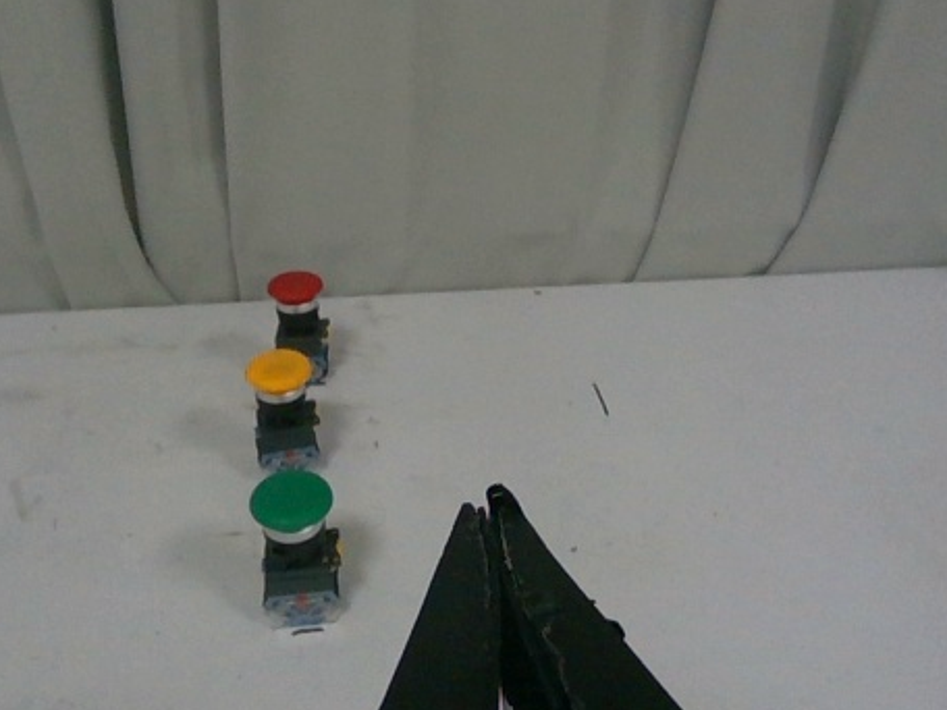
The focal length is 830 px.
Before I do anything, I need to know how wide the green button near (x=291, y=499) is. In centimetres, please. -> That'd be about 3.6 centimetres.
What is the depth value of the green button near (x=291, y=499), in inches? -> Roughly 15.0 inches.
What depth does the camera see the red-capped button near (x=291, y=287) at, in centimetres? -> The red-capped button near (x=291, y=287) sits about 55.7 centimetres away.
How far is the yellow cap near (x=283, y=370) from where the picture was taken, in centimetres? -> Depth: 46.8 centimetres.
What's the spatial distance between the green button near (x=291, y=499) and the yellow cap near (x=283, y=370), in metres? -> ~0.104 metres
